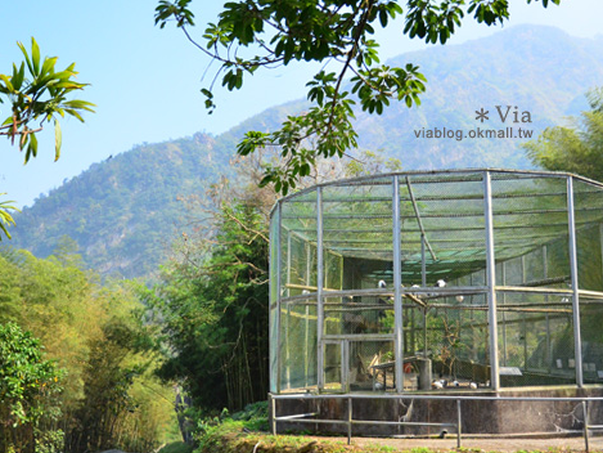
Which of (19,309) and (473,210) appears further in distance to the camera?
(19,309)

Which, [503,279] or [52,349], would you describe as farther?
[52,349]

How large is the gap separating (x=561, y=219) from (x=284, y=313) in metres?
3.92

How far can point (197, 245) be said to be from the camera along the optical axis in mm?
19018

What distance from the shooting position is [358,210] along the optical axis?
9.93m

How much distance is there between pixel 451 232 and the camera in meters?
10.9

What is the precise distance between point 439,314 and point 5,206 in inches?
264

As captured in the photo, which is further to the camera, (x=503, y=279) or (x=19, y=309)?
(x=19, y=309)

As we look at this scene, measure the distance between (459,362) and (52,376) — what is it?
11.1 m

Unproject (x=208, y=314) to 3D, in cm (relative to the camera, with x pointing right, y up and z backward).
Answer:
(-236, -225, -1816)

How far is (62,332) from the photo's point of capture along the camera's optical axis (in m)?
19.0

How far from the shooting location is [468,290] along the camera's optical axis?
851cm

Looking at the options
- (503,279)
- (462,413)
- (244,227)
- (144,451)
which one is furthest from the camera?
(144,451)

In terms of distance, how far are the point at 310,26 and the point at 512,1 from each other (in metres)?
1.86

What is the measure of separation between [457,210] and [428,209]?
380mm

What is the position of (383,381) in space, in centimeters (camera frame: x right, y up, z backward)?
(106, -199, -921)

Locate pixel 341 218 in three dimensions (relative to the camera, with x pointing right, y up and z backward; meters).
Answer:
(0.56, 0.12, -10.04)

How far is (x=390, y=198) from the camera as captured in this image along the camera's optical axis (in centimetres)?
945

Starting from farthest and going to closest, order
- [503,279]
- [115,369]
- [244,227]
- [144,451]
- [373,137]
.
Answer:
[373,137] → [144,451] → [115,369] → [244,227] → [503,279]

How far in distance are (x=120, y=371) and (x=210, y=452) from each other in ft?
43.5

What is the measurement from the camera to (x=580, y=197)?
941 centimetres

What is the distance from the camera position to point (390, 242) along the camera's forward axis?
36.1ft

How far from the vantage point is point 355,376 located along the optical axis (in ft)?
31.5
